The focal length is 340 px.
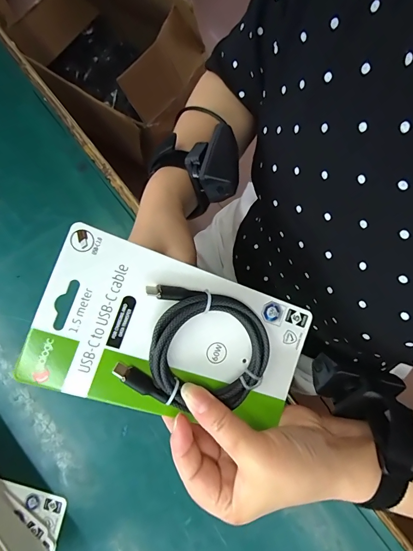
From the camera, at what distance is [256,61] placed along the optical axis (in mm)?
297

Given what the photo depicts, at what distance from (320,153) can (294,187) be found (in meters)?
0.038

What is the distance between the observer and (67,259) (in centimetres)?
20.4

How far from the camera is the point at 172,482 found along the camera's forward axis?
320 millimetres

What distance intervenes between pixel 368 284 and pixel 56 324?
0.213m

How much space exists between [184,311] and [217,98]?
251mm

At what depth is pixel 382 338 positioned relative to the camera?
0.851 feet

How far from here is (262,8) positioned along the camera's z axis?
0.873 feet

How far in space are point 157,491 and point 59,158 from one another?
380 millimetres

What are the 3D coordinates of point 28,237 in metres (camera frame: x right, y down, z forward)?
(-0.205, -0.044, 0.389)

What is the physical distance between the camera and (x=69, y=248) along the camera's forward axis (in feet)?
0.670

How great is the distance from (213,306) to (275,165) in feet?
0.474

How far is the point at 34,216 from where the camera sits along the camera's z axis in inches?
15.37

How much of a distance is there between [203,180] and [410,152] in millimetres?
152

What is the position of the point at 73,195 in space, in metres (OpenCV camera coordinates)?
(-0.154, -0.092, 0.389)

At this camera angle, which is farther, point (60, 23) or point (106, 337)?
point (60, 23)

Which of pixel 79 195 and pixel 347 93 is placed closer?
pixel 347 93

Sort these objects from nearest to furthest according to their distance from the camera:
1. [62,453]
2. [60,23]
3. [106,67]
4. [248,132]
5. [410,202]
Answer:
[410,202], [62,453], [248,132], [60,23], [106,67]

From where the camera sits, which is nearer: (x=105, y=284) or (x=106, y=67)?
(x=105, y=284)

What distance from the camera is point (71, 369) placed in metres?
0.205

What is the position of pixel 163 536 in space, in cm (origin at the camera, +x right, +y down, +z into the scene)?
(-3.9, 24.1, 31.2)

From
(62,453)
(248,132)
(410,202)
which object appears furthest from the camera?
(248,132)

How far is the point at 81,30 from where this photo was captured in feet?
3.733
